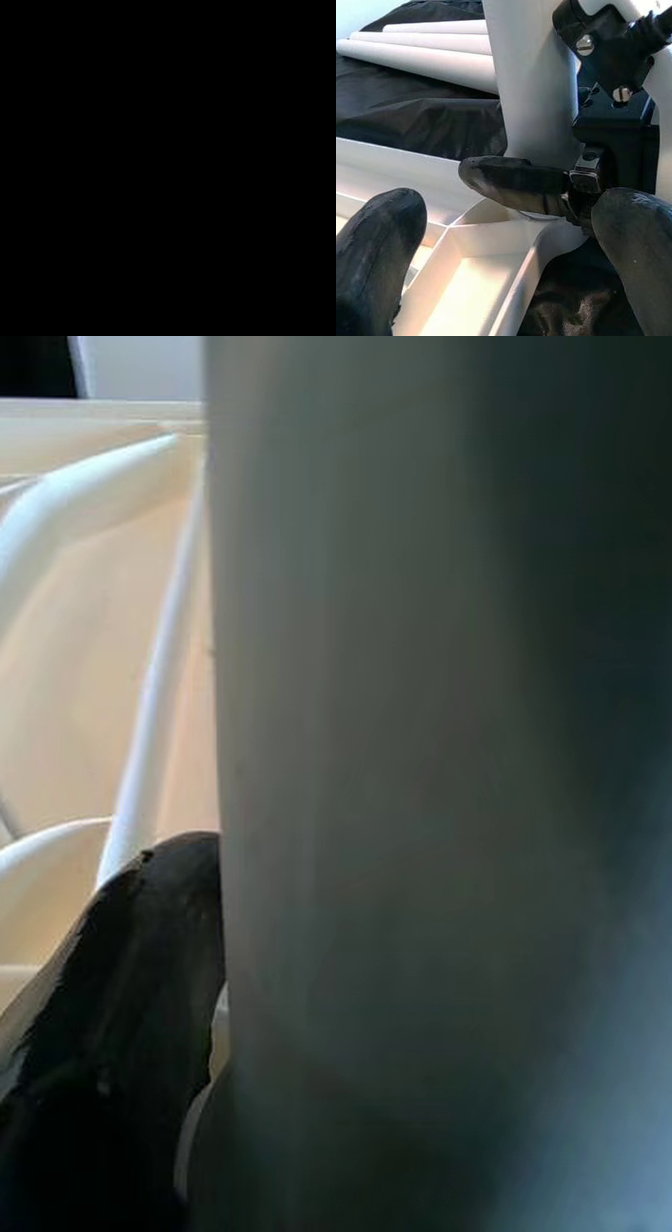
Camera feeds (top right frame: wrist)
Q: Looking at this photo, would you say pixel (488,248) is nearer to the camera than the leg at (525,69)?
A: no
Q: How far is pixel (546,45) from where the picture was taken in centimeters?
A: In this image, the depth of pixel (546,45) is roughly 12.6 centimeters.
Q: Could you estimate how far pixel (528,170) is from the camera in centimeters?
A: In camera coordinates, pixel (528,170) has a depth of 14.3 centimeters.
Q: Which is the closer of the two, pixel (365,90) or pixel (626,291)?
A: Of pixel (365,90) and pixel (626,291), the one in front from the camera's view is pixel (626,291).
Q: From the camera, how far is pixel (399,222) in centimeters?
A: Pixel (399,222) lies at roughly 8.1 centimeters from the camera.
Q: From the viewpoint of this shot, is pixel (628,30) under 20 centimeters away?
A: yes
Q: Roughly how far is pixel (628,30) from the leg at (525,69) in the actual scene in centimeters?
A: The direct distance between pixel (628,30) and the leg at (525,69) works out to 4.3 centimeters.
